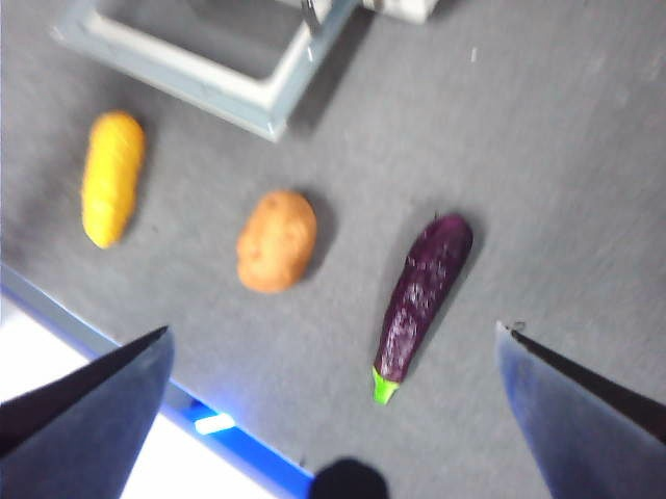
Question: What's the approach-axis offset to the eggplant from the fingertips?
Answer: Approximately 0.220 meters.

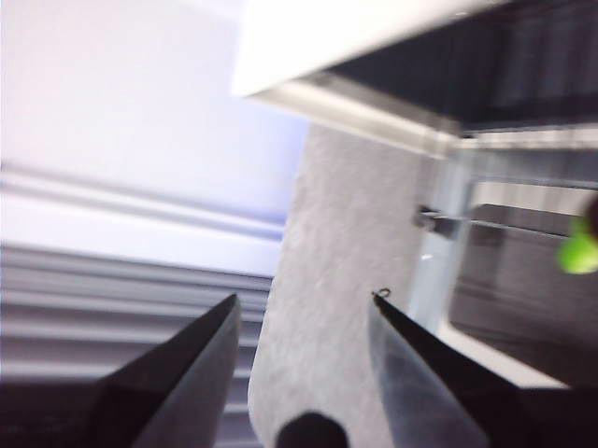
Question: What's the approach-axis offset to the green cap @ x=579, y=251 from the fingertips?
Answer: Approximately 0.032 meters.

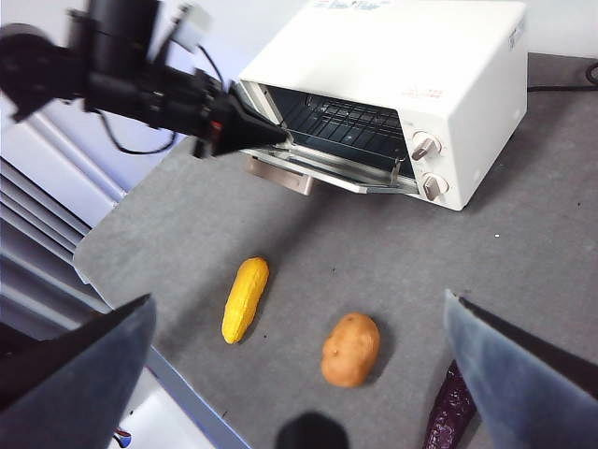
Question: What's the approach-axis offset to the oven from the fingertips?
Answer: Approximately 0.403 meters.

